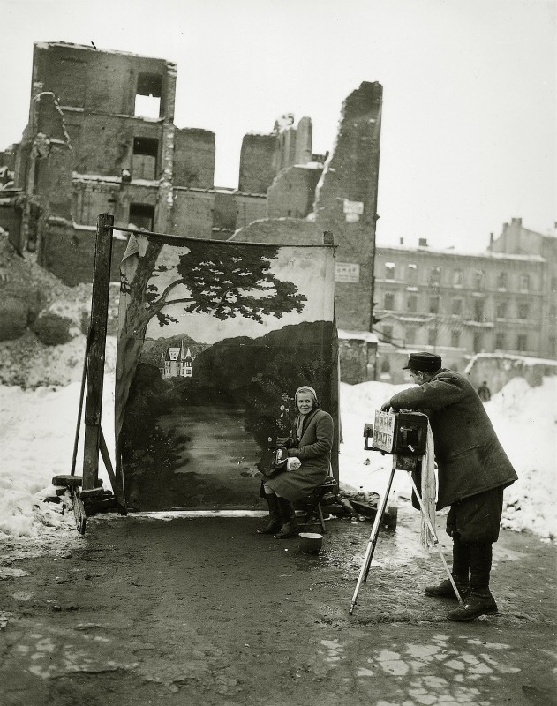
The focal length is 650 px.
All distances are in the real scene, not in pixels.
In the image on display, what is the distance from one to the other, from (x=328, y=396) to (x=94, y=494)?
275cm

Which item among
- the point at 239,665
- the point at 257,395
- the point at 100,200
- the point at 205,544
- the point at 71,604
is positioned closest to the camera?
the point at 239,665

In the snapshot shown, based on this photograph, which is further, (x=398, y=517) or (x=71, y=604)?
(x=398, y=517)

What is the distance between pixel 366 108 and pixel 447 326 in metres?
30.4

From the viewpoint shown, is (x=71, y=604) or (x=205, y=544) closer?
(x=71, y=604)

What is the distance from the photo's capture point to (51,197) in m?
24.5

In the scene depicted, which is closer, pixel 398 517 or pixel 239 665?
pixel 239 665

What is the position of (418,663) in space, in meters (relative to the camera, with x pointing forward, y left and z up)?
(3.53, -0.76, -1.68)

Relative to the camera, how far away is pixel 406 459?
15.1ft

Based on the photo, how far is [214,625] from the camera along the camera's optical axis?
4.01 meters

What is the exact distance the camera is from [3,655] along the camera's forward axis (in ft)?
11.2

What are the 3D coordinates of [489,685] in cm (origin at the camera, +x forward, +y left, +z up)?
(330, -107, -169)

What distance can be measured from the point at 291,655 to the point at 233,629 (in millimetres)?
491

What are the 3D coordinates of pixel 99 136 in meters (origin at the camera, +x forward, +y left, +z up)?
(27.27, 7.50, 9.07)

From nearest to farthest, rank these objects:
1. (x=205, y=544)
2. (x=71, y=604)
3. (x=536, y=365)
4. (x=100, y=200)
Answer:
(x=71, y=604), (x=205, y=544), (x=536, y=365), (x=100, y=200)

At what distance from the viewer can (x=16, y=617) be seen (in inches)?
157

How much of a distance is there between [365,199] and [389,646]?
20713mm

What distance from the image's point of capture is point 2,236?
21781 millimetres

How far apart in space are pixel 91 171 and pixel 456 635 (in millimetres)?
26739

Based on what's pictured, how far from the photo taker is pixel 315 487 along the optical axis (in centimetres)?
639

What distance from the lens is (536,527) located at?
7309 mm

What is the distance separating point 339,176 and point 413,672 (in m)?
21.0

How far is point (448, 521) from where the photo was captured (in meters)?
4.74
